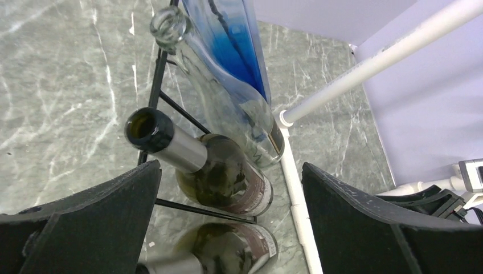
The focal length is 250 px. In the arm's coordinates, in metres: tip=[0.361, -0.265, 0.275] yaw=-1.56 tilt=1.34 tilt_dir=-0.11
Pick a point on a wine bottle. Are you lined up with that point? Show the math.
Wine bottle: at (219, 179)
Spot straight below the gripper: (187, 194)
Gap right in the picture: about 0.022 m
Gap up in the picture: about 0.012 m
Picture right, in the arm's axes = (cos(yaw), sin(yaw)) = (cos(-1.56), sin(-1.56)) = (0.011, -1.000)
Picture up, in the arm's axes = (-sin(yaw), cos(yaw)) = (1.000, 0.011)
Move = gap right * picture right + gap up * picture up = 0.022 * (0.011, -1.000) + 0.012 * (1.000, 0.011) = (0.012, -0.022) m
New position = tip + move = (0.361, -0.265) + (0.012, -0.022) = (0.373, -0.287) m
Distance to move = sqrt(0.012^2 + (-0.022)^2) = 0.025 m
Lined up (within 0.02 m)? 0.025 >= 0.02, so no
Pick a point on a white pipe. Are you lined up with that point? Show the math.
White pipe: at (462, 11)
Spot straight below the gripper: (187, 194)
Gap right in the picture: about 0.198 m
Gap up in the picture: about 0.161 m
Picture right, in the arm's axes = (cos(yaw), sin(yaw)) = (cos(-1.56), sin(-1.56)) = (0.011, -1.000)
Picture up, in the arm's axes = (-sin(yaw), cos(yaw)) = (1.000, 0.011)
Move = gap right * picture right + gap up * picture up = 0.198 * (0.011, -1.000) + 0.161 * (1.000, 0.011) = (0.163, -0.196) m
New position = tip + move = (0.361, -0.265) + (0.163, -0.196) = (0.524, -0.461) m
Distance to move = sqrt(0.163^2 + (-0.196)^2) = 0.255 m
Lined up (within 0.02 m)? 0.255 >= 0.02, so no
